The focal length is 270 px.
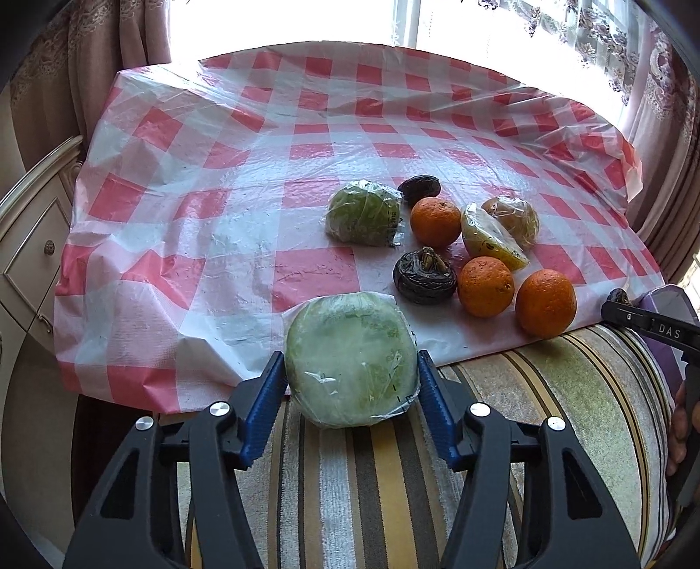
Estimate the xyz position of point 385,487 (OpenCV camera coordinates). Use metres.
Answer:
(0.014, 0.080, 0.088)

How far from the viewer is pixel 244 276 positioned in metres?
0.179

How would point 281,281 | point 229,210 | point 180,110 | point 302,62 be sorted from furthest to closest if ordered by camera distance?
point 302,62
point 180,110
point 229,210
point 281,281

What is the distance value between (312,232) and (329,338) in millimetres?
121

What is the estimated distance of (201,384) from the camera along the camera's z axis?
4.75 inches

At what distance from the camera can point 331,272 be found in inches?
7.26

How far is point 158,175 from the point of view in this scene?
236mm

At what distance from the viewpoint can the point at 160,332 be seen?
0.381ft

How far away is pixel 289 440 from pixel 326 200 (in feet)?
0.663

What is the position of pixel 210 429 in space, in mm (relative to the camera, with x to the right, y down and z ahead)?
(-40, 39, 62)

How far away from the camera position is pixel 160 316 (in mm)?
122

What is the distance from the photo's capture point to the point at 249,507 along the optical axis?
8.0 centimetres

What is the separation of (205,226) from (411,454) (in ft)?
0.765

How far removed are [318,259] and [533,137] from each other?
0.628 metres

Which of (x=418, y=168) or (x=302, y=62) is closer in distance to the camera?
(x=418, y=168)

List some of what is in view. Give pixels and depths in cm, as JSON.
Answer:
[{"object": "checked plastic tablecloth", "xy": [245, 145], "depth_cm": 33.1}, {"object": "striped cushion", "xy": [359, 481], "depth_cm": 9.1}, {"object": "checked cloth", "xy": [218, 218], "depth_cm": 22.0}, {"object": "plastic-wrapped green fruit", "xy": [350, 360], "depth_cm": 10.7}]

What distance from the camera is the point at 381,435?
0.358ft

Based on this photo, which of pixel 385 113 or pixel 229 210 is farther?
pixel 385 113
